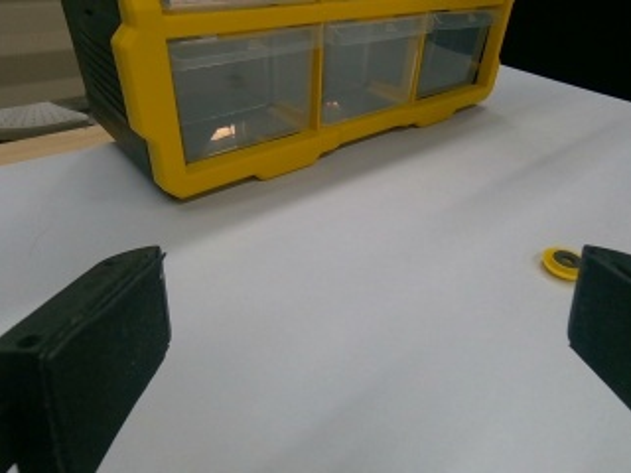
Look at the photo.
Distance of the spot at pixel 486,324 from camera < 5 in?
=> no
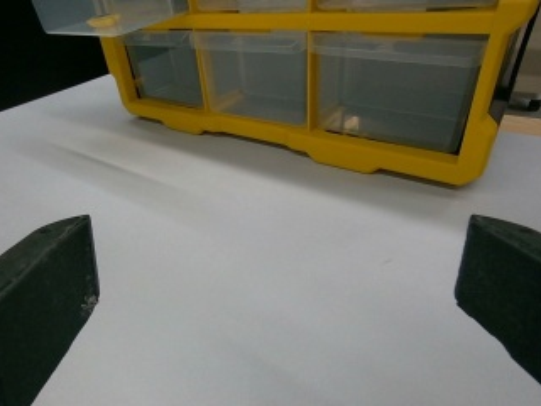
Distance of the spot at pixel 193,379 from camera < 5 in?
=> no
